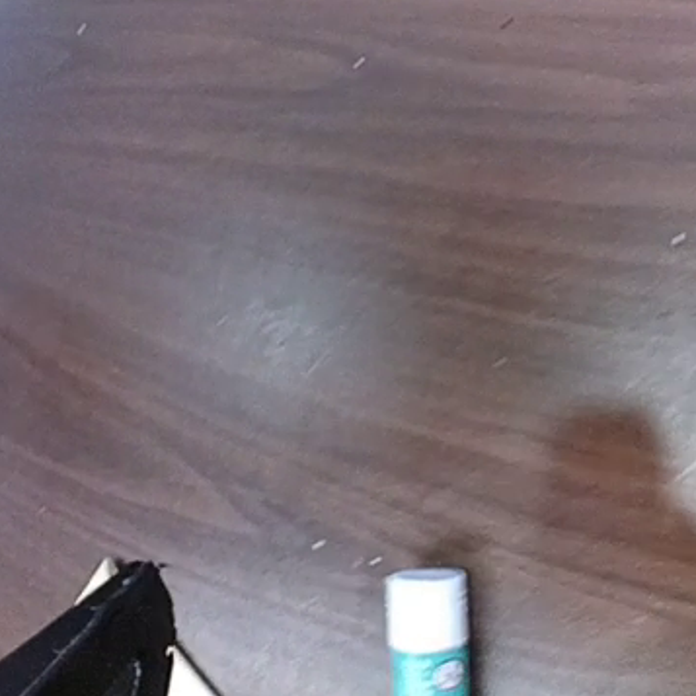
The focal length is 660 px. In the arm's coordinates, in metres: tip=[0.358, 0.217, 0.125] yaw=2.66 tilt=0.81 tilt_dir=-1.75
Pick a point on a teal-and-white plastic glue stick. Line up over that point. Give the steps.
Teal-and-white plastic glue stick: pixel (425, 599)
Going straight down, the gripper lands at: (560, 546)
Gap right in the image ≈ -0.038 m
Gap up in the image ≈ -0.014 m
Image right, in the arm's axes = (cos(yaw), sin(yaw)) = (cos(2.66), sin(2.66)) = (-0.886, 0.463)
Image up, in the arm's axes = (-sin(yaw), cos(yaw)) = (-0.463, -0.886)
Move = gap right * image right + gap up * image up = -0.038 * (-0.886, 0.463) + (-0.014) * (-0.463, -0.886) = (0.040, -0.005) m
Target = tip + move = (0.358, 0.217) + (0.040, -0.005) = (0.398, 0.212) m
Distance to move = sqrt(0.040^2 + (-0.005)^2) = 0.040 m
Lined up already (within 0.02 m)? 0.040 >= 0.02, so no
